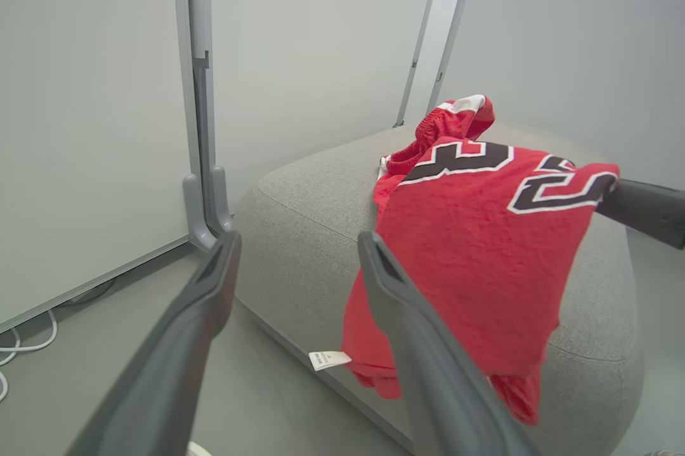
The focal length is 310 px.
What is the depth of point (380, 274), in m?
0.077
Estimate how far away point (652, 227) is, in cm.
13.2
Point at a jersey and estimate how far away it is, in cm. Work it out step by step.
Location: (485, 203)
Edge pixels: (378, 217), (566, 280)
Apparent size = √((566 − 378)² + (280 − 217)²) = 198 px
Physical size ≈ 10.9 cm
Depth = focal length × physical size / apparent size = 310 × 10.9 / 198 = 17.1 cm
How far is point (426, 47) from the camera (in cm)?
128.7
